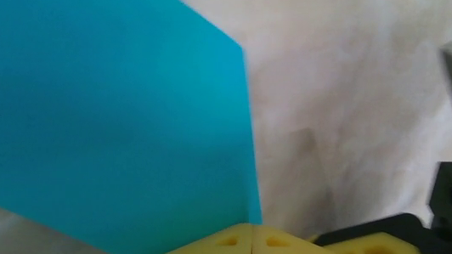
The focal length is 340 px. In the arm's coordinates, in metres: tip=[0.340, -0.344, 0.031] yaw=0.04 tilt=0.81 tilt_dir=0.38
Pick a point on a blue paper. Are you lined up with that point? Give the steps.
Blue paper: at (118, 132)
Spot straight below the gripper: (224, 224)
Error right in the image ≈ -0.031 m
Error up in the image ≈ 0.033 m
Image right, in the arm's axes = (cos(yaw), sin(yaw)) = (cos(0.04), sin(0.04)) = (0.999, 0.040)
Image up, in the arm's axes = (-sin(yaw), cos(yaw)) = (-0.040, 0.999)
Move = error right × image right + error up × image up = -0.031 × (0.999, 0.040) + 0.033 × (-0.040, 0.999) = (-0.032, 0.032) m
Target = tip + move = (0.340, -0.344) + (-0.032, 0.032) = (0.308, -0.312) m
Length of the move = √((-0.032)² + 0.032²) = 0.045 m
Lined up (within 0.02 m)? 0.045 ≥ 0.02, so no
